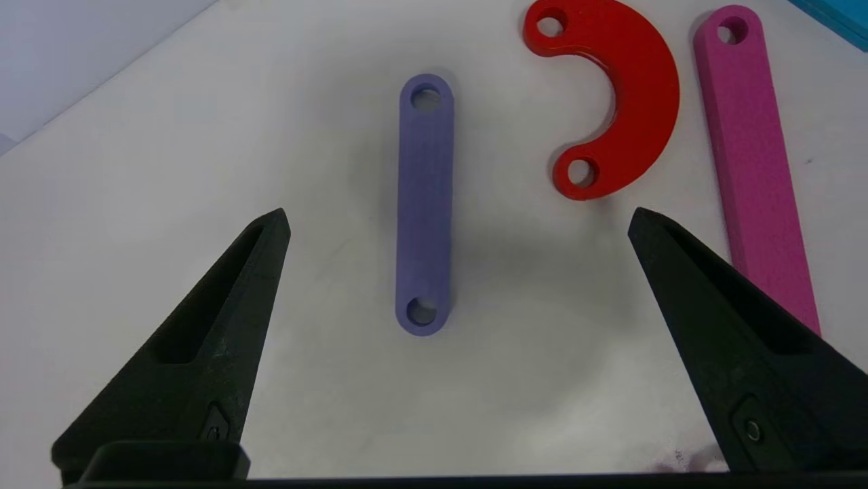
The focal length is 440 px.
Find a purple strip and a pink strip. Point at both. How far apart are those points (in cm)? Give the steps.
Purple strip: at (426, 94), depth ≈ 15.2 cm
Pink strip: at (767, 246), depth ≈ 13.7 cm
Offset across the image ≈ 12.0 cm
Depth offset = 15.2 − 13.7 = 1.5 cm
Distance = √(offset across the image² + depth offset²) = √(12.0² + 1.5²) = 12.1 cm
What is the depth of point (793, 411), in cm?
6.5
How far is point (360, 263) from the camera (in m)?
0.155
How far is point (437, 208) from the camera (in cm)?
14.6
